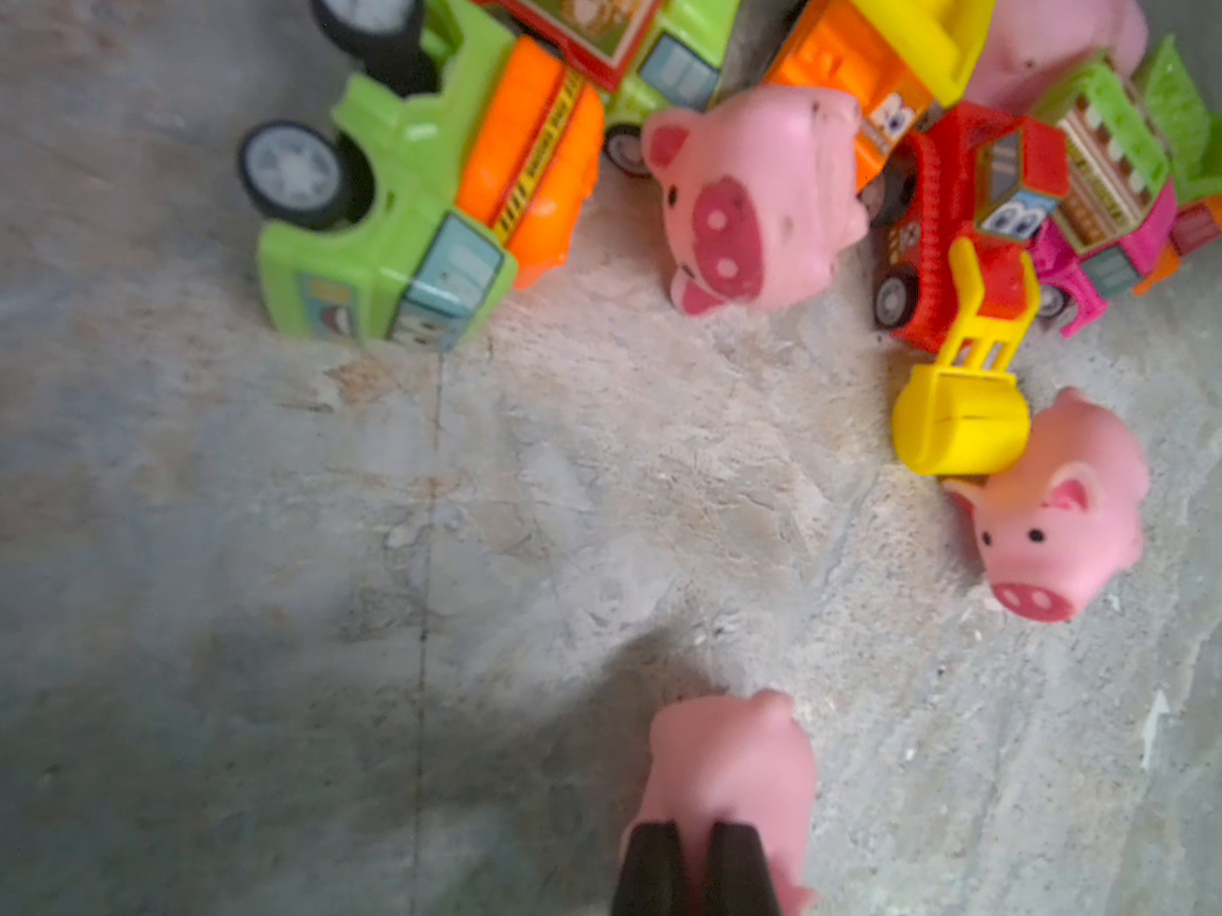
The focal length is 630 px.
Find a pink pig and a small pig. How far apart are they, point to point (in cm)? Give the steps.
Pink pig: at (1055, 512), depth ≈ 12.6 cm
Small pig: at (734, 768), depth ≈ 9.8 cm
Offset in the image plane ≈ 7.6 cm
Depth offset = 12.6 - 9.8 = 2.8 cm
Total distance = sqrt(offset in the image plane^2 + depth offset^2) = sqrt(7.6^2 + 2.8^2) = 8.1 cm
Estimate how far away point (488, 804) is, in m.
0.10
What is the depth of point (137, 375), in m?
0.09
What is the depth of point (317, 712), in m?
0.10
